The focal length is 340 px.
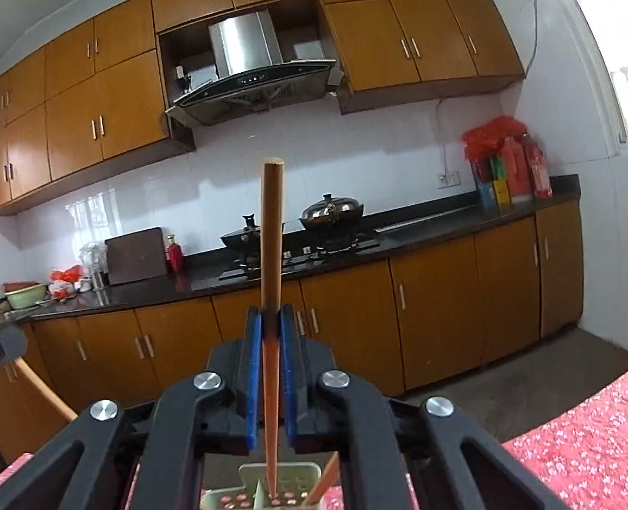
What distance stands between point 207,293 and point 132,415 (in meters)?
1.352

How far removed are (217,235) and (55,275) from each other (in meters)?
1.193

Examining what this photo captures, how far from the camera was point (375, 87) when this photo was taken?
1.457 m

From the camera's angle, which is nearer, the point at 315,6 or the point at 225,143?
the point at 315,6

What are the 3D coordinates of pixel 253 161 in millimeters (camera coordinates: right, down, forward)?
(-338, -534, 1843)

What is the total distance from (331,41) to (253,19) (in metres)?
0.430

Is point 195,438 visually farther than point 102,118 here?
No

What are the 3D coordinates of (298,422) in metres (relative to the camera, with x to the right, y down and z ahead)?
(-0.003, 0.039, 0.071)

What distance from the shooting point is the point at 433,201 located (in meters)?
1.900

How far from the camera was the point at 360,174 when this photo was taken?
1872 mm

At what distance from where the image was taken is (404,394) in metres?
1.513

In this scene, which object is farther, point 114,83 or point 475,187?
point 475,187

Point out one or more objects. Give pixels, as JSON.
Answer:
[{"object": "red floral cloth", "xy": [609, 454]}]

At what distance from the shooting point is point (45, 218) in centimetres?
183.6

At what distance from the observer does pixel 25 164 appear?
141.0 centimetres

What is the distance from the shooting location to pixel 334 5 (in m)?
1.380

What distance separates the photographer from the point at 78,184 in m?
1.678

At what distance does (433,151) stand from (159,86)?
1583mm
